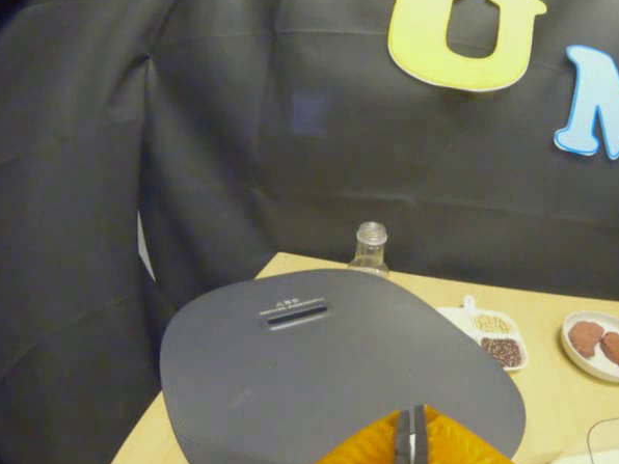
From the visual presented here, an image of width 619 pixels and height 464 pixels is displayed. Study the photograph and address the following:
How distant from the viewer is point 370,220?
28.54 inches

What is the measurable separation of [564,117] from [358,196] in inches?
19.65

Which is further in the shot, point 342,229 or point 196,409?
point 342,229

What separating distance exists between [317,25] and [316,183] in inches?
15.80

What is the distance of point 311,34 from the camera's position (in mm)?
593

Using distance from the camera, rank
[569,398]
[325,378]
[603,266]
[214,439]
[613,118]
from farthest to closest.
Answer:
[603,266]
[613,118]
[569,398]
[325,378]
[214,439]

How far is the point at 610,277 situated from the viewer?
61.5cm

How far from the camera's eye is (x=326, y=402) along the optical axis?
6.70 inches

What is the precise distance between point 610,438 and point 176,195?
38.94 inches

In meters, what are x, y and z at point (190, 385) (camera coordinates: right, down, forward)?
(-0.084, 0.106, 0.183)

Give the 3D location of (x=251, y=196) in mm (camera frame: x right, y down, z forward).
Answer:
(-138, -92, 768)

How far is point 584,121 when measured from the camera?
1.662 ft

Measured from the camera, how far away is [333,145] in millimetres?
673

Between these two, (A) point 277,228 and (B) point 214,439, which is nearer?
(B) point 214,439

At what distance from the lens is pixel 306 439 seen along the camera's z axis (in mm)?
148

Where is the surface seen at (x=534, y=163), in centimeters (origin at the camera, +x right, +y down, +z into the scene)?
(46.1, -17.7, 56.8)

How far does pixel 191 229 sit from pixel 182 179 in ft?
0.458

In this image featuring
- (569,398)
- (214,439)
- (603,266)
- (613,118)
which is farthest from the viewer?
(603,266)

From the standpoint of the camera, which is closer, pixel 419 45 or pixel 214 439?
pixel 214 439

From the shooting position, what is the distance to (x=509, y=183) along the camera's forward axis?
1.985 feet

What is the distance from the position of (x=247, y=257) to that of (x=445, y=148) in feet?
1.782

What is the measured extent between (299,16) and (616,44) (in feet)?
2.415

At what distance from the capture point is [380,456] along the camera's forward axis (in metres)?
0.095
